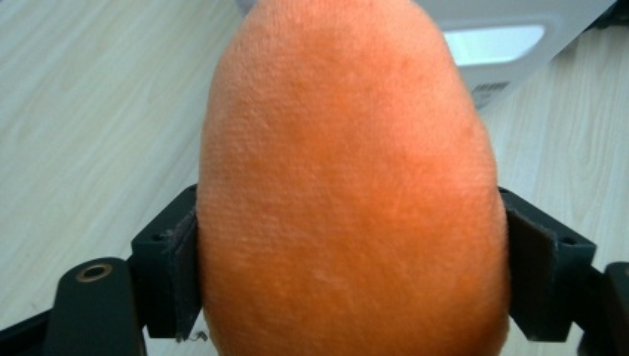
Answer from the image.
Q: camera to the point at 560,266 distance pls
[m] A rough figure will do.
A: 0.06m
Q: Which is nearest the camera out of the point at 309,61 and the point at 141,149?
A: the point at 309,61
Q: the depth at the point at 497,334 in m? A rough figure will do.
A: 0.07m
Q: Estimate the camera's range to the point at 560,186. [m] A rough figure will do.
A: 0.26m
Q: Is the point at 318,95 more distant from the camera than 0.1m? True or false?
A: false
